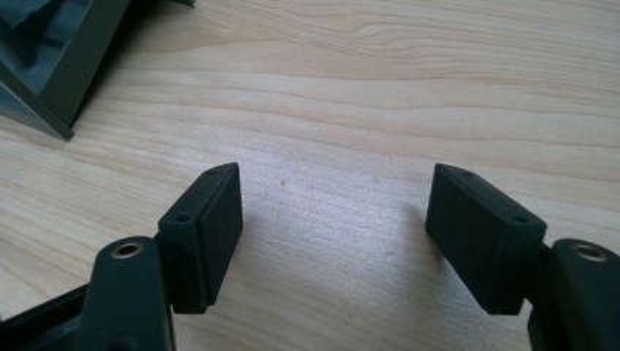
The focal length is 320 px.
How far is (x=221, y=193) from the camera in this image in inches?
2.98

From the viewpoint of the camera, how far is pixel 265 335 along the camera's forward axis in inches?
3.62

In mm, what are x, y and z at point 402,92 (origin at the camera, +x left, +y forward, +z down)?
(-40, 135, -35)

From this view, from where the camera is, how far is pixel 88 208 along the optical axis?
0.110m

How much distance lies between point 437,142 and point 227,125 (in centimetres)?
8.3

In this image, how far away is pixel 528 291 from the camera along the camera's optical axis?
65 mm

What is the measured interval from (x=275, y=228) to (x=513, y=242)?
6.9 cm

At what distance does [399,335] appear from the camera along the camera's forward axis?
0.302 ft

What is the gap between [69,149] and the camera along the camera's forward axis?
12.1 centimetres

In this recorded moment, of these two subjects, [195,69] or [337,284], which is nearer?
[337,284]

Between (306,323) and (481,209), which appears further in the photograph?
(306,323)

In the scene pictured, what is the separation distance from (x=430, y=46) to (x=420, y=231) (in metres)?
0.092

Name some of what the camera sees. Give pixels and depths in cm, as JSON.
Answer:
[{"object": "basket", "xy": [50, 66], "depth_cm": 11.3}]

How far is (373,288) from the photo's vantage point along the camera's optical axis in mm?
98

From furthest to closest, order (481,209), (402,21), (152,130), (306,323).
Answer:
1. (402,21)
2. (152,130)
3. (306,323)
4. (481,209)

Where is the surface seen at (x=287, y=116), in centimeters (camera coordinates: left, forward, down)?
(0.9, 12.9, -2.4)

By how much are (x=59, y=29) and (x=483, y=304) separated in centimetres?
16.2

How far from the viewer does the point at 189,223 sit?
6.2 cm
